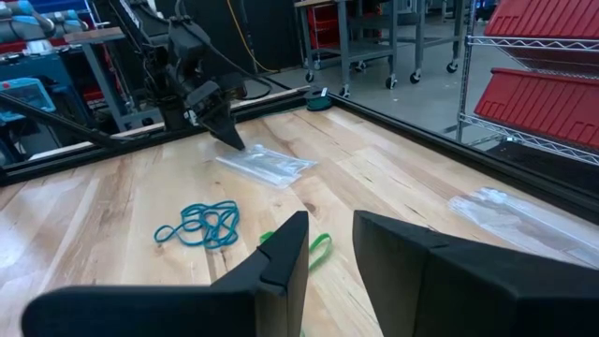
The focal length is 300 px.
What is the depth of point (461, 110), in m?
1.387
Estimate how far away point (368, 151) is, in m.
0.498
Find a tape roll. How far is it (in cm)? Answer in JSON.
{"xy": [316, 97], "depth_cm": 70.7}
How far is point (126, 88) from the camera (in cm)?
267.9
